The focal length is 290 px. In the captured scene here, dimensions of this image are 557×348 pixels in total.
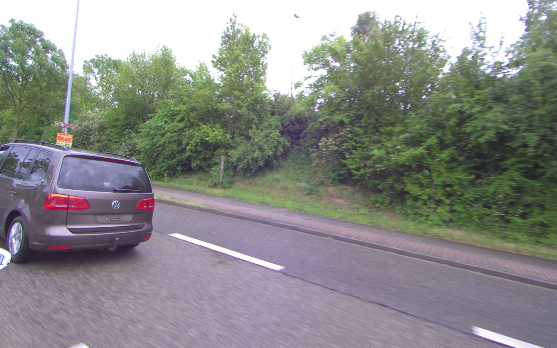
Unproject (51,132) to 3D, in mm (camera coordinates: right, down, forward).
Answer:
(-21799, -4491, 27370)

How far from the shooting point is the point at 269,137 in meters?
16.4

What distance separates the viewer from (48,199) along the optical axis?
3.49m

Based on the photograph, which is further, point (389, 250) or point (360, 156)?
point (360, 156)

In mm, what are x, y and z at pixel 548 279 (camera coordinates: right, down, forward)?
(5613, 1972, 5984)

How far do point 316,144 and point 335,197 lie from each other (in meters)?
4.07

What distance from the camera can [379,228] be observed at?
10.3m

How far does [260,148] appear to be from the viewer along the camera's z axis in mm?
15748

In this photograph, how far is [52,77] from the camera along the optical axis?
16.4 meters

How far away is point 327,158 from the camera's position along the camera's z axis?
44.8ft

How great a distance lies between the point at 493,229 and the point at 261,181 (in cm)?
1042

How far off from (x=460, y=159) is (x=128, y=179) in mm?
10799

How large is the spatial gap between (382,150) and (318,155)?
17.2 ft

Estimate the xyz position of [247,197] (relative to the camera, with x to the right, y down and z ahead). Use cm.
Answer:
(-158, 76, 1397)

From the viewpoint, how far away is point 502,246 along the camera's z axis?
8.84m

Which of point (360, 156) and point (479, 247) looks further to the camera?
point (360, 156)

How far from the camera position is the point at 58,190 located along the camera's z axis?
11.4 feet

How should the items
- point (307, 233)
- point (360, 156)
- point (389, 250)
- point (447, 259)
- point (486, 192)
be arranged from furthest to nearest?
point (360, 156) → point (486, 192) → point (307, 233) → point (389, 250) → point (447, 259)

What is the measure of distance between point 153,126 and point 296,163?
8.77 meters

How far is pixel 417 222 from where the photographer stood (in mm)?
10671

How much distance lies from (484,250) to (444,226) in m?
1.96

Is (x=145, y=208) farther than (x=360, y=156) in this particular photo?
No

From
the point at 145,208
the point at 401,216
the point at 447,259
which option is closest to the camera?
the point at 145,208
